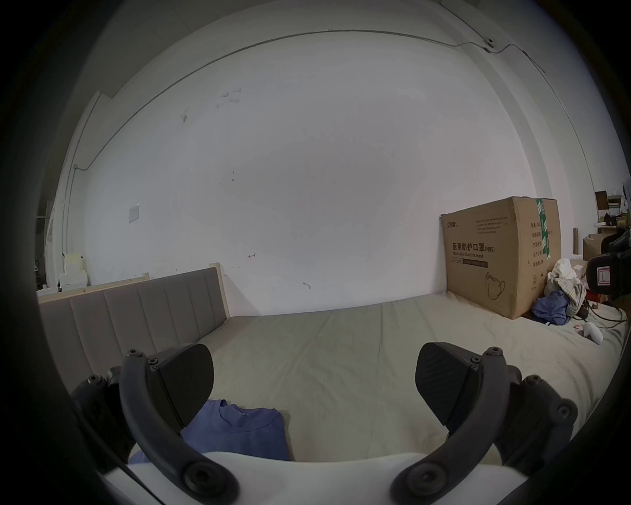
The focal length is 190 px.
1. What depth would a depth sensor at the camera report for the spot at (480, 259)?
689 millimeters
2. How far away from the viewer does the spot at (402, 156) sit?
1038 millimeters
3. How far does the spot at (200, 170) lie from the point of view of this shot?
1177 millimeters
